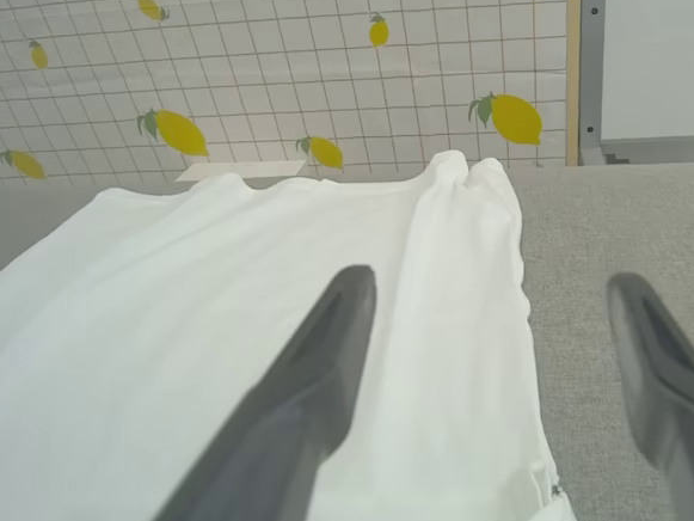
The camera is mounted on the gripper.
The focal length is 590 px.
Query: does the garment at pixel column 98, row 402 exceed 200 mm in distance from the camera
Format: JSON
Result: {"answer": true}
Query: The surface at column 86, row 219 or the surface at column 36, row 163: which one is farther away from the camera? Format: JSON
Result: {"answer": "surface at column 36, row 163"}
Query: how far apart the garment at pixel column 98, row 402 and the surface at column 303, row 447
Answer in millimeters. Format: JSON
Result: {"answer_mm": 270}
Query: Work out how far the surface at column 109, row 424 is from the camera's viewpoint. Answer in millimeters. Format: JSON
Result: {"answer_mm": 307}
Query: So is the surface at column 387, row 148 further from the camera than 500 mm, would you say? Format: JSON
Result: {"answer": true}
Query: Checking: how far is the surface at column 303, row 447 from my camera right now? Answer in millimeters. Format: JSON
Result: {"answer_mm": 80}
